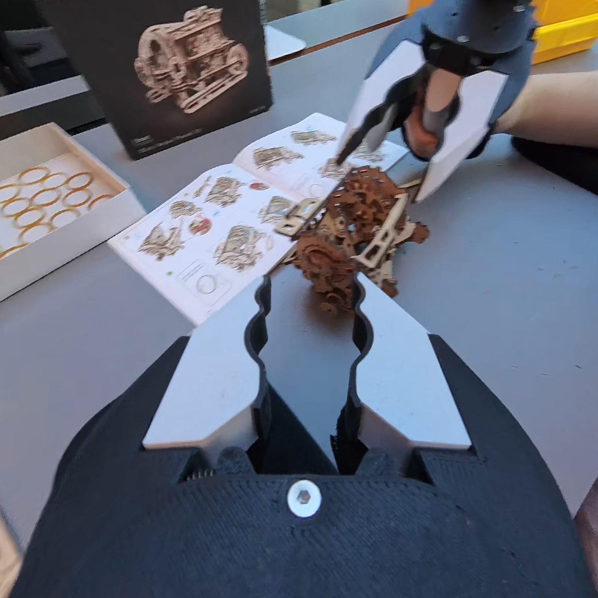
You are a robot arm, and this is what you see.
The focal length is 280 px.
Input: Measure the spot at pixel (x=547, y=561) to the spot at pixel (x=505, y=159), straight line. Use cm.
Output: 38.9 centimeters
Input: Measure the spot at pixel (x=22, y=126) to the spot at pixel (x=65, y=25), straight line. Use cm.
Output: 22.7 centimeters
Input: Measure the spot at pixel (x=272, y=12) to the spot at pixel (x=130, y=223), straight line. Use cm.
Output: 406.7 centimeters
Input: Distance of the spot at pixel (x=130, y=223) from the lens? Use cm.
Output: 27.9 centimeters
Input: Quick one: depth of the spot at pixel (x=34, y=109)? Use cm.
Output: 41.3 centimeters
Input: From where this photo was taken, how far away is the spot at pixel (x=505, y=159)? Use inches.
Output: 12.3 inches
